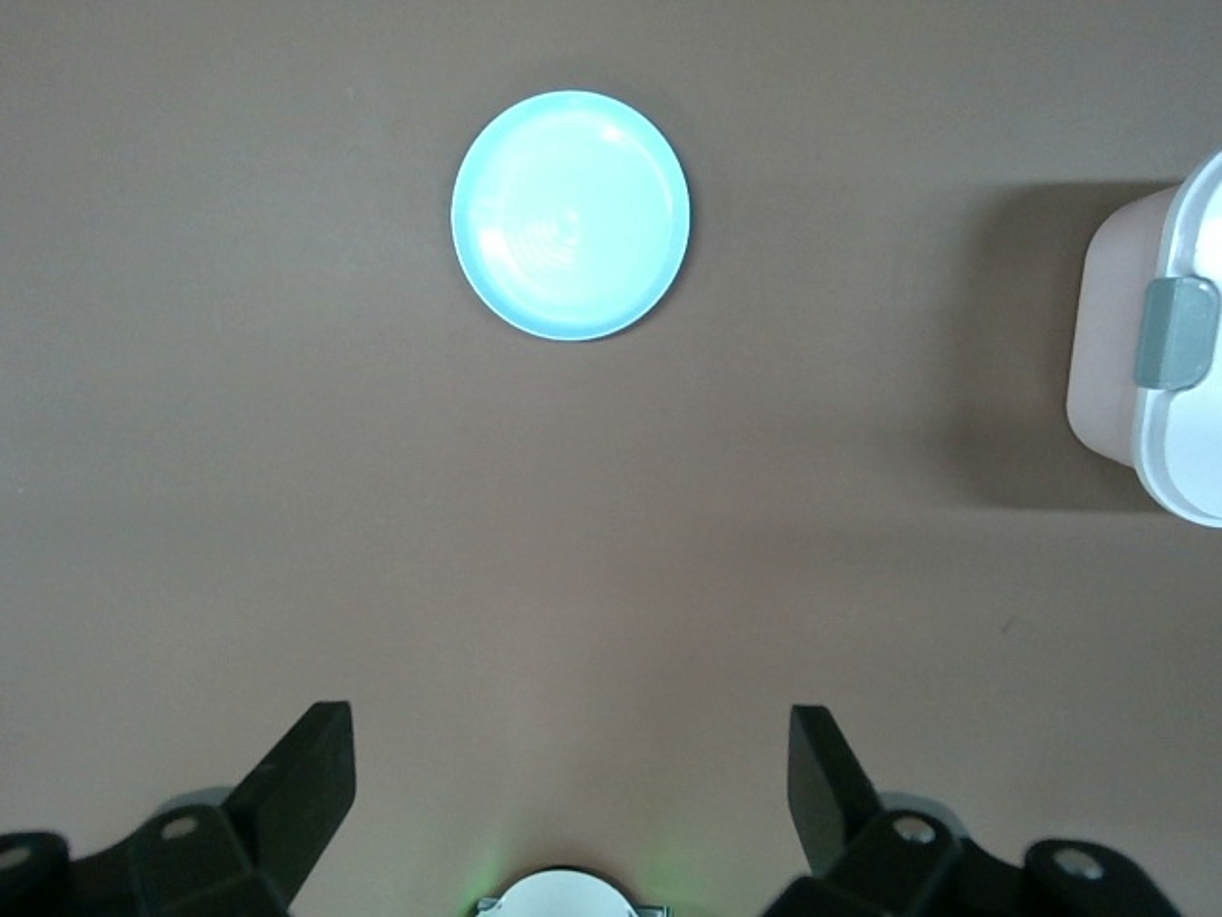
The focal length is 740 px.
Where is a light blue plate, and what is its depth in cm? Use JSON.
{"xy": [569, 218], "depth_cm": 58.4}
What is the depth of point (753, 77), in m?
0.56
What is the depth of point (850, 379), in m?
0.60
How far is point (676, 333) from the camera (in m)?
0.60
